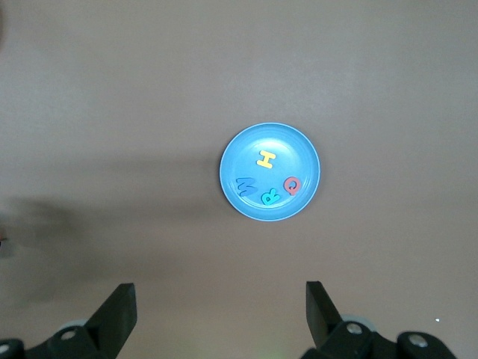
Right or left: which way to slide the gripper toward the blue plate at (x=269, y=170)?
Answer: right
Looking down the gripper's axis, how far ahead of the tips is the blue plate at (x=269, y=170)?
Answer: roughly 42.8 centimetres
